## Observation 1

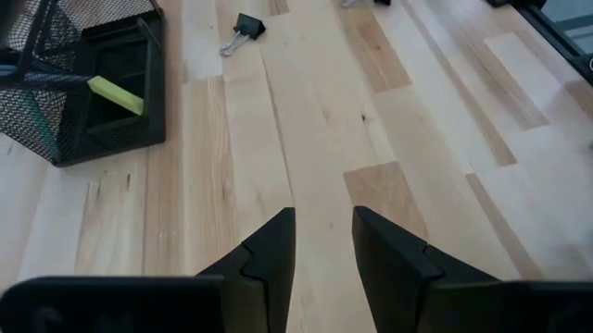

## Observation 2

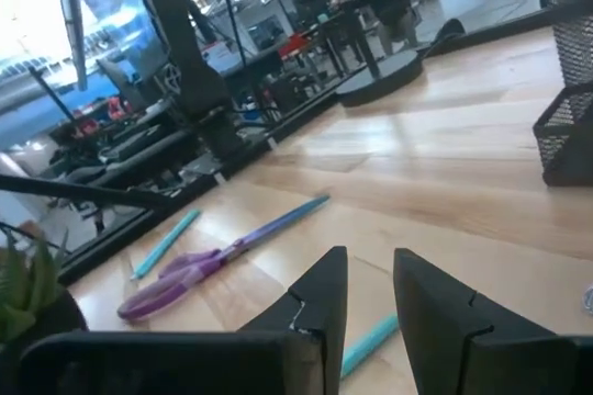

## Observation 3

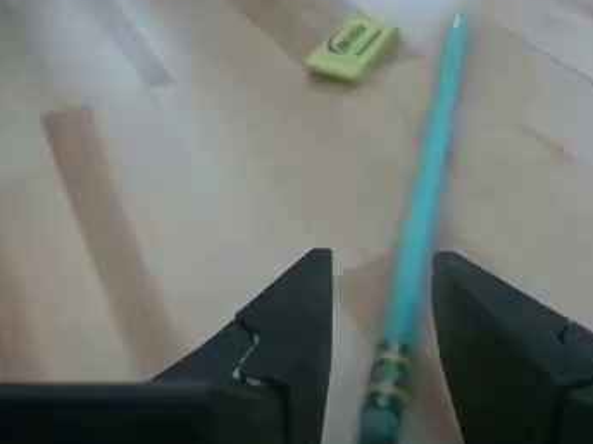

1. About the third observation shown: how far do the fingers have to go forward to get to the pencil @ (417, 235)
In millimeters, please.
about 31 millimeters
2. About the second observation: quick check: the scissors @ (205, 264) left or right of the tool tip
left
